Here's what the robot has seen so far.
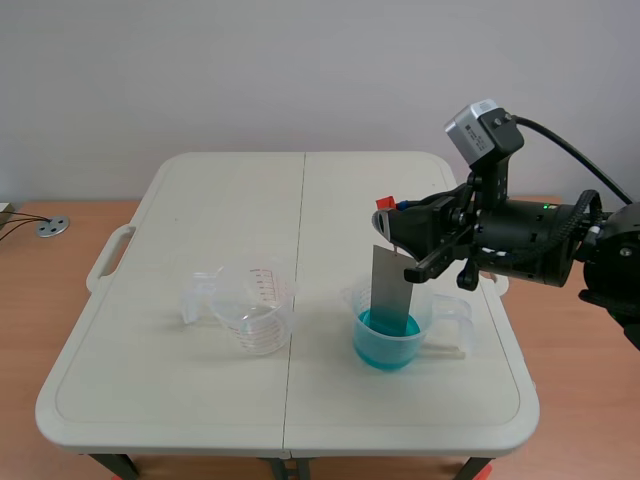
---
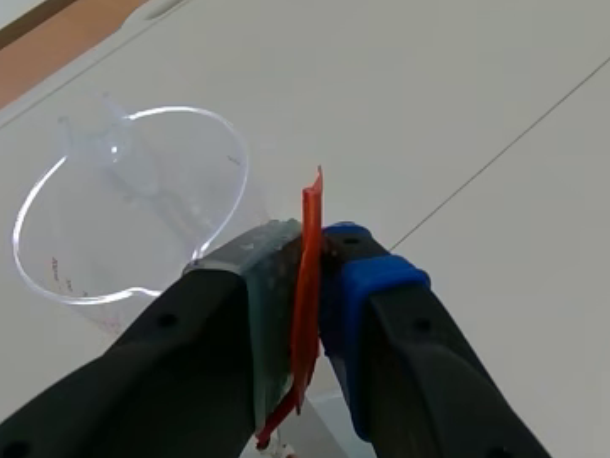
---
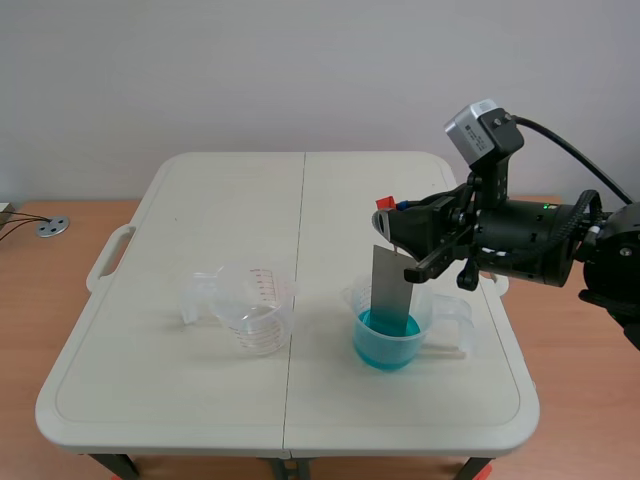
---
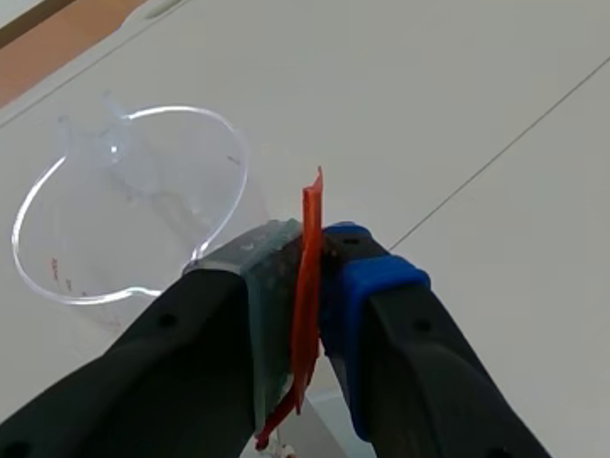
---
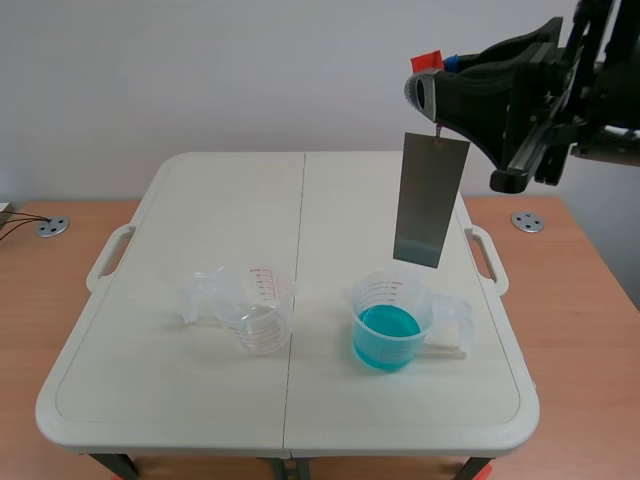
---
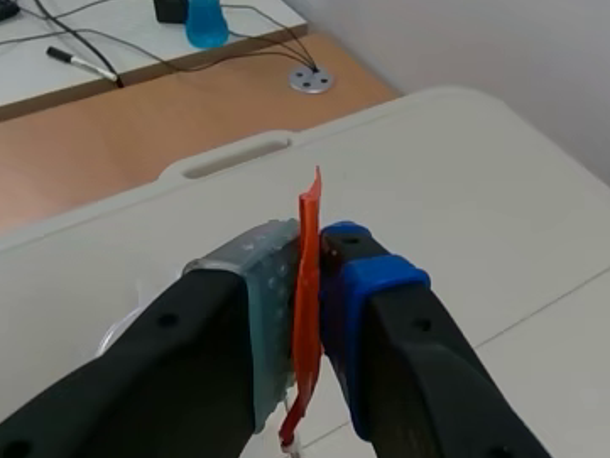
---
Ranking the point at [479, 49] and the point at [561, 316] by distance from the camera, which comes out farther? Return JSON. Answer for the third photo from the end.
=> {"result": "point at [479, 49]"}
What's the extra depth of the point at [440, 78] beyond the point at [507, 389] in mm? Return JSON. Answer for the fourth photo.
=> {"result_mm": 106}
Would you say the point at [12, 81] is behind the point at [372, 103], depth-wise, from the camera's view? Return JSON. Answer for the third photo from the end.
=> {"result": true}
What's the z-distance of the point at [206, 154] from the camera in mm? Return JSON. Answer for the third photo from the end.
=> {"result_mm": 292}
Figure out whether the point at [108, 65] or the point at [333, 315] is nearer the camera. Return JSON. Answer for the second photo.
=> {"result": "point at [333, 315]"}
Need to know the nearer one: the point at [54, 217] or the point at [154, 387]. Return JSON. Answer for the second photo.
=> {"result": "point at [154, 387]"}
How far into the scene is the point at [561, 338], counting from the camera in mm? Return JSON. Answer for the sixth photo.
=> {"result_mm": 469}
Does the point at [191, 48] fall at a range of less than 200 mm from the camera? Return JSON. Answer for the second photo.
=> {"result": false}
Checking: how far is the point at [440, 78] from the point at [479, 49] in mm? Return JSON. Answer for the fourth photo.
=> {"result_mm": 30}
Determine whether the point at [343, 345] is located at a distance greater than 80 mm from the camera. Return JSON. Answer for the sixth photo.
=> {"result": true}
